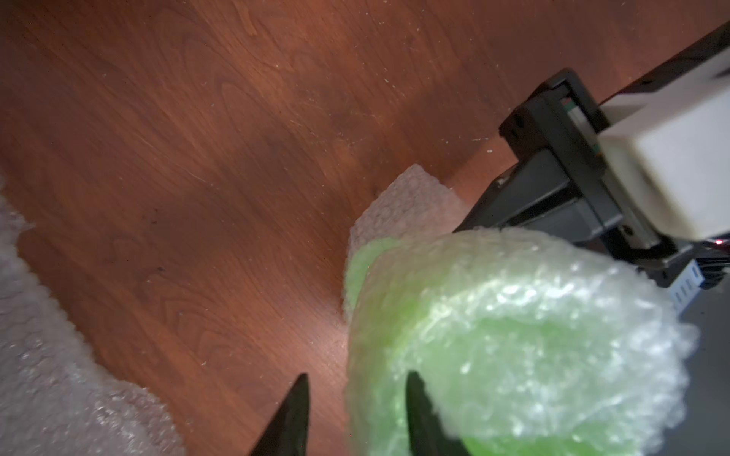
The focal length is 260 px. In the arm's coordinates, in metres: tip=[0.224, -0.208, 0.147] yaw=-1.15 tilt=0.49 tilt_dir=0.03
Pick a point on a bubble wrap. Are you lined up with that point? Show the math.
Bubble wrap: at (69, 410)
Where the gripper would land: (330, 292)
Gap right in the picture ≈ -0.188 m
Gap up in the picture ≈ -0.068 m
Picture right, in the arm's axes = (cos(yaw), sin(yaw)) = (cos(-1.15), sin(-1.15)) = (0.408, -0.913)
Picture up, in the arm's axes = (-sin(yaw), cos(yaw)) = (0.913, 0.408)
Move = gap right * picture right + gap up * picture up = -0.188 * (0.408, -0.913) + (-0.068) * (0.913, 0.408) = (-0.139, 0.144) m
Target = tip + move = (0.224, -0.208) + (-0.139, 0.144) = (0.085, -0.064) m
Distance to move = sqrt((-0.139)^2 + 0.144^2) = 0.200 m
Lined up (within 0.02 m)? 0.200 >= 0.02, so no
